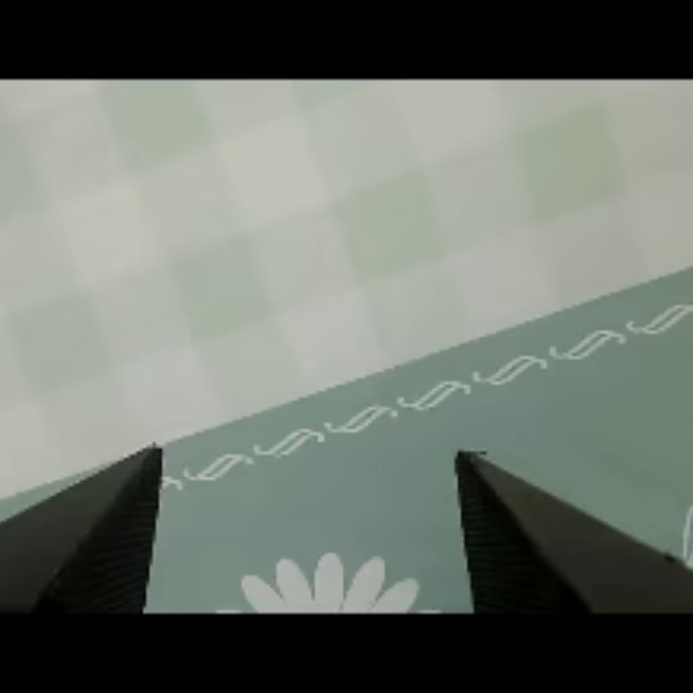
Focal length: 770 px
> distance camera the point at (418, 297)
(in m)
0.338 metres
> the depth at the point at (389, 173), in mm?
328 millimetres
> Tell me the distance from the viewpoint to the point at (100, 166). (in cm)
32.8 centimetres
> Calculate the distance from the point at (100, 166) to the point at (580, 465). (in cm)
25.2 centimetres
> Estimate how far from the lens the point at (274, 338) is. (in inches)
13.4 inches
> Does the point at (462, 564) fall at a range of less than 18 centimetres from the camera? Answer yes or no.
no
